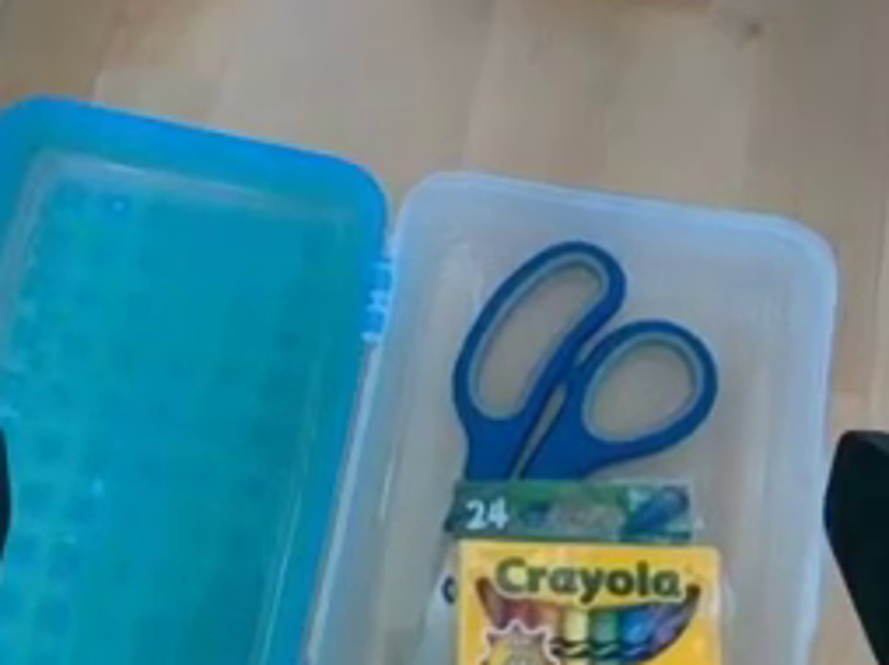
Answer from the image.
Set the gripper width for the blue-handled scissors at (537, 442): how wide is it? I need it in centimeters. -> 8.0 cm
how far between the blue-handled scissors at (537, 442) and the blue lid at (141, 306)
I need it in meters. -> 0.138 m
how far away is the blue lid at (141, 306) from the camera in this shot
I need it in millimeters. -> 384 mm
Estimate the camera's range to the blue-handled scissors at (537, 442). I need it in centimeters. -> 35.7 cm
